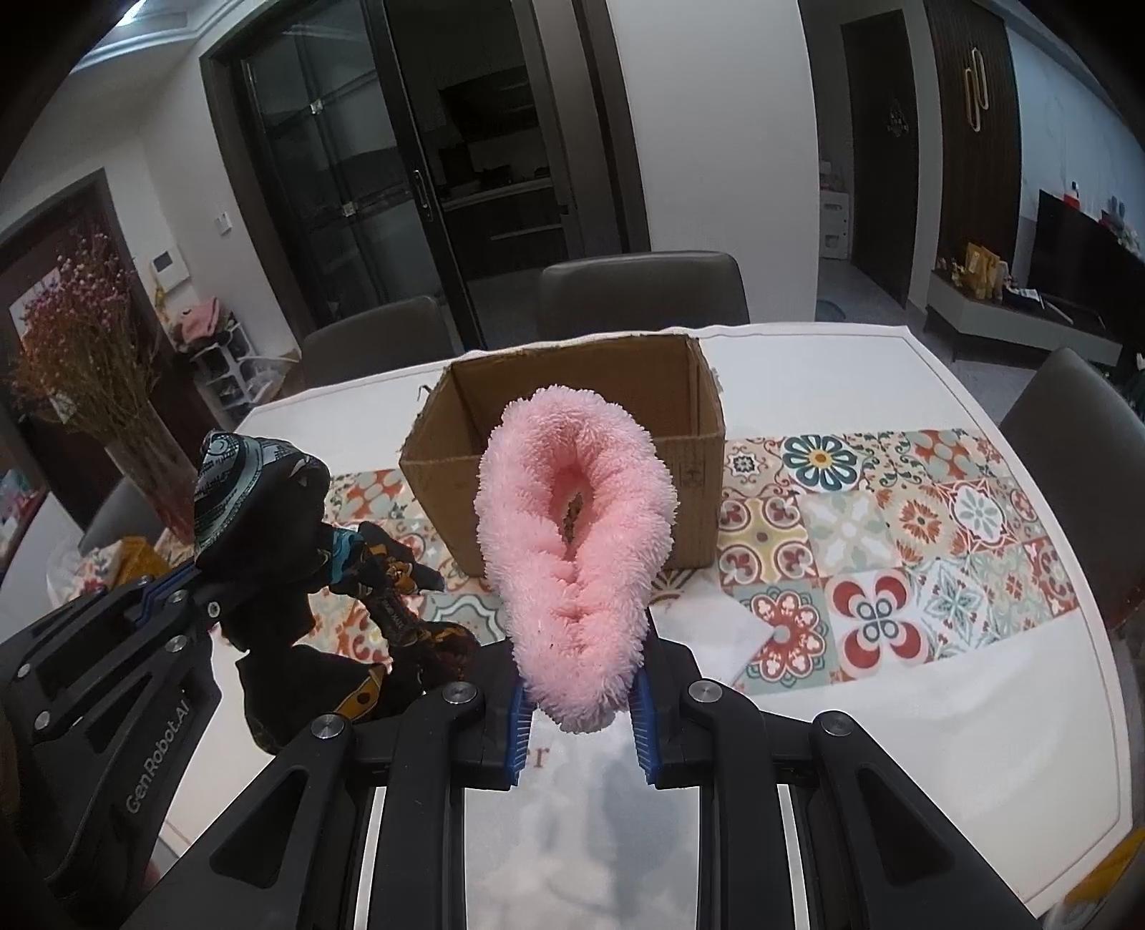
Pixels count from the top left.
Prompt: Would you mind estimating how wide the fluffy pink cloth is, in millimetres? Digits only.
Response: 41

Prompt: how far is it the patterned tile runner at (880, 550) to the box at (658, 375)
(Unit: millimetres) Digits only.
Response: 276

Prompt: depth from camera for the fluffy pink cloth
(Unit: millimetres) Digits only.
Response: 91

